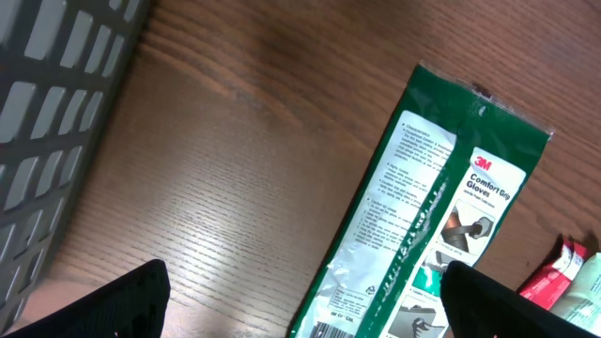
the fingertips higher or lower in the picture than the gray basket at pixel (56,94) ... lower
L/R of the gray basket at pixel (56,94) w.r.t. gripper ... left
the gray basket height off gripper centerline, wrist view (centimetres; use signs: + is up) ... 4.2
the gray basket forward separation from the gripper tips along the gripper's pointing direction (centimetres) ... 7.2
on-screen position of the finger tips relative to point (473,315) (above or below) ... above
